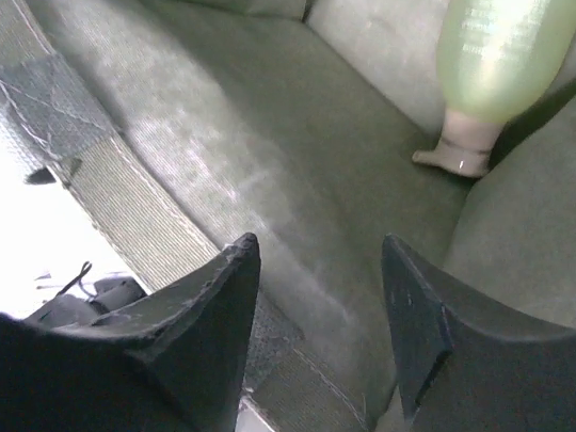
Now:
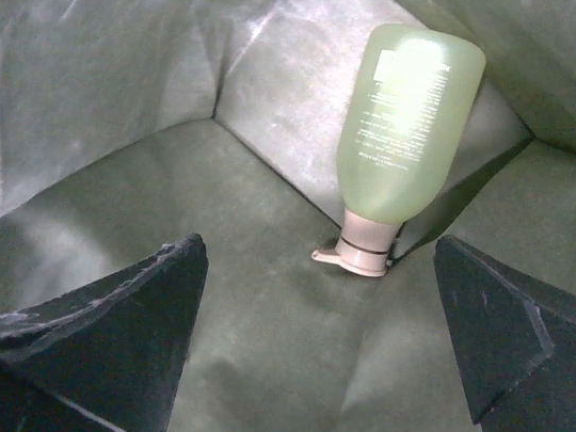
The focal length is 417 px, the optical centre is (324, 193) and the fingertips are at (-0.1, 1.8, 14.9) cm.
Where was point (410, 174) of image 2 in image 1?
[520, 64]
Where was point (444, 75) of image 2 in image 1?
out of view
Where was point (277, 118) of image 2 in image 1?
[374, 16]
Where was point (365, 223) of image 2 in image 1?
[467, 121]
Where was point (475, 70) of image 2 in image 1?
out of view
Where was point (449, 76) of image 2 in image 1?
out of view
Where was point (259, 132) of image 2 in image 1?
[355, 32]
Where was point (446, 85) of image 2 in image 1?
out of view
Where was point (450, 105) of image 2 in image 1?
out of view
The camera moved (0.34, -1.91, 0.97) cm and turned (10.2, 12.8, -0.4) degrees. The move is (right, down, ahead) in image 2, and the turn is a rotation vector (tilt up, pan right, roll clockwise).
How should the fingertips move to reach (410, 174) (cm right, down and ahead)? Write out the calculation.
In image 1: (520, 64)
Lens distortion: small
Corrected for the turn = (520, 64) rotated by (-10.2, -12.8, 0.4) degrees = (411, 149)
Parallax in y = 149 - 174 = -25 px
Pixels from centre = 149 - 193 = -44 px
Depth = (focal length * move down - pixels from centre * move ahead) / parallax = (417 * (-1.91) - (-44) * 0.97) / (-25) = (-796.47 - (-42.68)) / (-25) = -753.79 / (-25) = 30.2 cm
Right of the camera = (x - centre x) * depth / focal length = (410 - 324) * 30.2 / 417 = 6.2 cm
Down from the camera = (y - centre y) * depth / focal length = (174 - 193) * 30.2 / 417 = -1.4 cm
From the fingertips = (right, down, depth) - fingertips = (6.2, -1.4, 30.2) - (-0.1, 1.8, 14.9) = (6.3, -3.2, 15.3) cm
Between the fingers? no
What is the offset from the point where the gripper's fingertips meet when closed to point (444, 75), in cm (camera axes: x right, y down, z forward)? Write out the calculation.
In image 1: out of view, so can't triangulate
Estimated depth ~ 28.0 cm
Right of the camera = (x - centre x) * depth / focal length = (444 - 324) * 28.0 / 417 = 8.1 cm
Down from the camera = (y - centre y) * depth / focal length = (75 - 193) * 28.0 / 417 = -7.9 cm
From the fingertips = (right, down, depth) - fingertips = (8.1, -7.9, 28.0) - (-0.1, 1.8, 14.9) = (8.2, -9.7, 13.1) cm
Between the fingers? no
